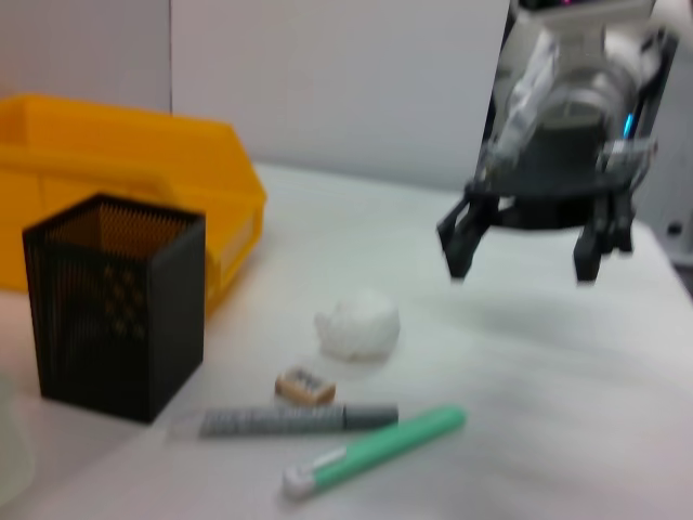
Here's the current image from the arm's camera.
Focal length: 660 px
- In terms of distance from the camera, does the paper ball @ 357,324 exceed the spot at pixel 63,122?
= No
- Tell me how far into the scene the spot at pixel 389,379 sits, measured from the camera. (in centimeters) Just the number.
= 44.4
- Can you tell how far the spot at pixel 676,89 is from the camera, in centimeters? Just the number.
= 197.9
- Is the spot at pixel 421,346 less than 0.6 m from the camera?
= Yes
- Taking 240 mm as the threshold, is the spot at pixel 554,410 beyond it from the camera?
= Yes
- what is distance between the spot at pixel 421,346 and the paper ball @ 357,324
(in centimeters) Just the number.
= 6.0
